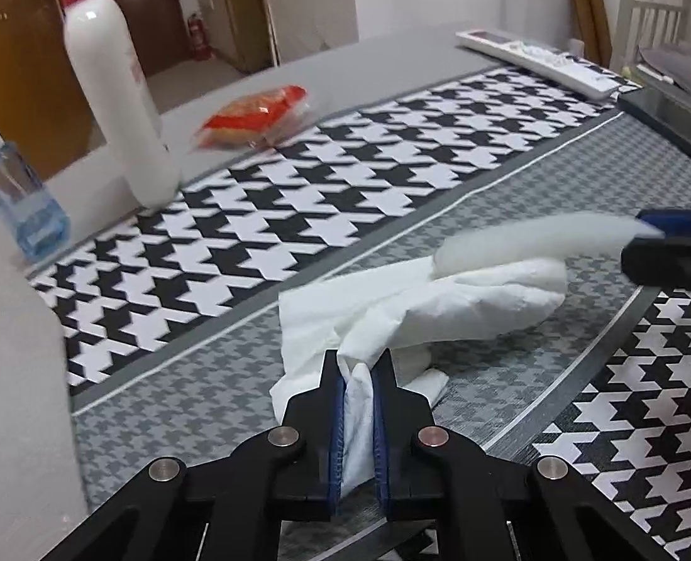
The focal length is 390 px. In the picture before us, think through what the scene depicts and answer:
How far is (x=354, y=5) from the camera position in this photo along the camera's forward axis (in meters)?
1.032

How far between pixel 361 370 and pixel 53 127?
2.170 meters

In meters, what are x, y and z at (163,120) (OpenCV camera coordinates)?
(-0.179, -0.154, 0.326)

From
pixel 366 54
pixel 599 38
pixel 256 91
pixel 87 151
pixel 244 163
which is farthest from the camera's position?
pixel 87 151

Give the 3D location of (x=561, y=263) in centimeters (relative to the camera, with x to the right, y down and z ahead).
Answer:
(7.7, -0.5, 12.3)

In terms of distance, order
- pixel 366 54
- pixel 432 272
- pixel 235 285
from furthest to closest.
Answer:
1. pixel 366 54
2. pixel 235 285
3. pixel 432 272

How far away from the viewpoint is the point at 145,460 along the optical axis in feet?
0.433

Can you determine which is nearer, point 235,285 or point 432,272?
point 432,272

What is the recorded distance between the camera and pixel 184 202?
0.770 feet

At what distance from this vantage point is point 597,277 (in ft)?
0.524

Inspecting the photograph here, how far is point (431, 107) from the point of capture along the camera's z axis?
0.277 metres

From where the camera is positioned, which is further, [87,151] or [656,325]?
[87,151]

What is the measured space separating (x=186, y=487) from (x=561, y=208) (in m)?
0.216

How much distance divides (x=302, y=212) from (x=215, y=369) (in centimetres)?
10.0

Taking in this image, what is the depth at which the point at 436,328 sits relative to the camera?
11.8 cm

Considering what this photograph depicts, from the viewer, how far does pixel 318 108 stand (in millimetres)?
292

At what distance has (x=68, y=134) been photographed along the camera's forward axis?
5.532 feet

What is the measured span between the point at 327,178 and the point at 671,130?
292mm

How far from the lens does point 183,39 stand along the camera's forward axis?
2.831 meters

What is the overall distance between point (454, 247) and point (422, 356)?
0.042m

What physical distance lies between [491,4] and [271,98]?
1.585 meters

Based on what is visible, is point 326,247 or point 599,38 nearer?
point 326,247

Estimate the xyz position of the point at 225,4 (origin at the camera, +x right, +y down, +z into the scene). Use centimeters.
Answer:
(-82.9, -184.0, 202.8)
